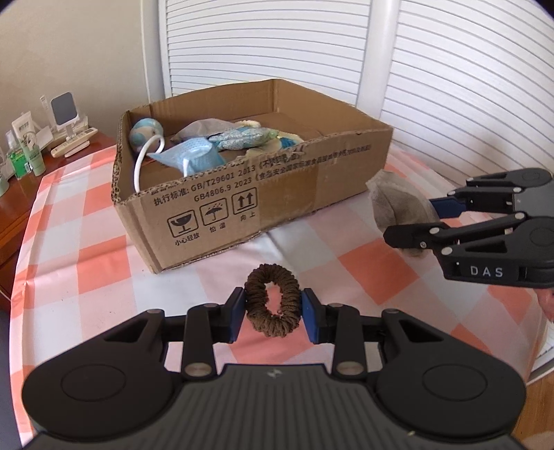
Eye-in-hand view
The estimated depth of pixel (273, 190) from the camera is 197 millimetres.
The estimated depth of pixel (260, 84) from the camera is 371 millimetres.
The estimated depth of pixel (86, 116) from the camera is 592 millimetres.
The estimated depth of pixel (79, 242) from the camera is 211 millimetres.
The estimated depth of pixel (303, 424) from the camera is 42 millimetres.
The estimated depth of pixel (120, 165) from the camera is 172 millimetres.
